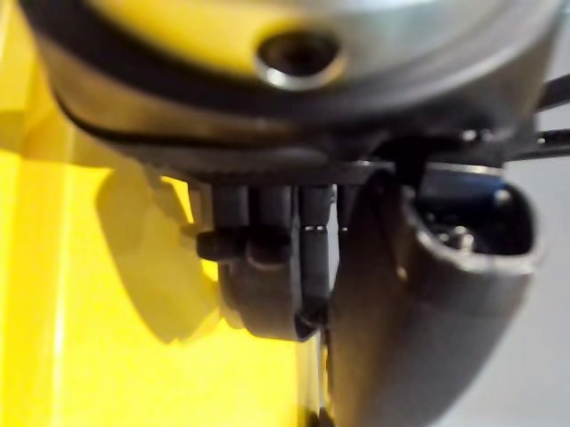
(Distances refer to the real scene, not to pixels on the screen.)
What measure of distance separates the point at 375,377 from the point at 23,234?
0.346 ft

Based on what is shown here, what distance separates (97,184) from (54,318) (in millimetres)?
45

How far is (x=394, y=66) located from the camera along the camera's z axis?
43 mm

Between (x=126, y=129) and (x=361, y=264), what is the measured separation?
0.199 ft

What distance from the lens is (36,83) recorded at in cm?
7.9

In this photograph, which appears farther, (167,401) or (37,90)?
(167,401)

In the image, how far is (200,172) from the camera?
0.230 feet

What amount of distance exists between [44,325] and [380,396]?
0.100m

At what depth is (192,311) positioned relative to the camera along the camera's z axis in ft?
0.431

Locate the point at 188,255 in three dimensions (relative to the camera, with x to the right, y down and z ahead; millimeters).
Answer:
(-52, 13, 128)

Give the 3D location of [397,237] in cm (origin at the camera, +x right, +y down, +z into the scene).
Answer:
(2.0, 0.2, 5.2)

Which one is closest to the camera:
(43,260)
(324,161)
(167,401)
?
(324,161)

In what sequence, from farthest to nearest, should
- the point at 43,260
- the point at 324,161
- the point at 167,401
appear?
1. the point at 167,401
2. the point at 43,260
3. the point at 324,161

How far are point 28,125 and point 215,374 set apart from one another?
0.446 ft

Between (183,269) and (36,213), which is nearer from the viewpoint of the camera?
(36,213)

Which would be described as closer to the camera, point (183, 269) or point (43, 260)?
point (43, 260)

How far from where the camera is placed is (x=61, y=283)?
85mm

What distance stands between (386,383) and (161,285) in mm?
96

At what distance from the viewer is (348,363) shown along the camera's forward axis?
0.237 feet

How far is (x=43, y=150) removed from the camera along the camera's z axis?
0.081 meters

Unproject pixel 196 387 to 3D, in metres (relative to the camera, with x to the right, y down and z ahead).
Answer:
(-0.050, 0.080, 0.134)

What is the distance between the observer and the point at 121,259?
0.100 meters

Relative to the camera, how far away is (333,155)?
0.057 metres
